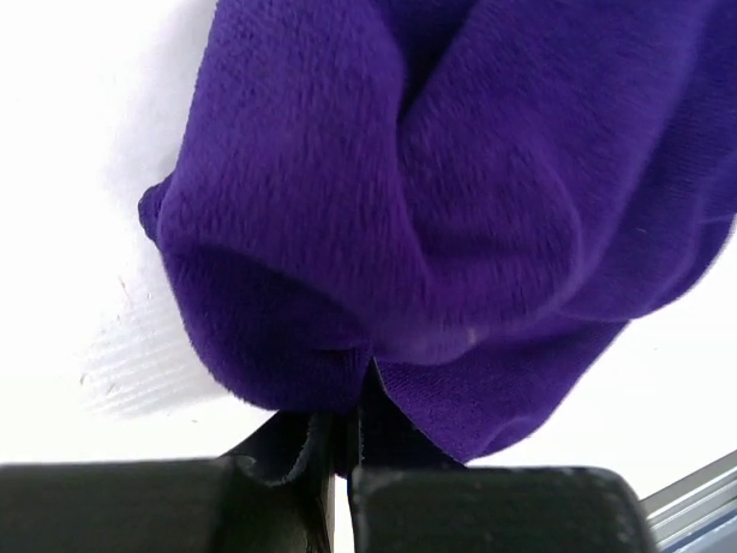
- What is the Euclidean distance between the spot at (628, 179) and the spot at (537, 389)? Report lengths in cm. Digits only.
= 8.1
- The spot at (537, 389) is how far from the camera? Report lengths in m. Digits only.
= 0.171
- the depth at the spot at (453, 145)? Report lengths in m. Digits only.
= 0.107
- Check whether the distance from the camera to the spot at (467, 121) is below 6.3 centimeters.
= no
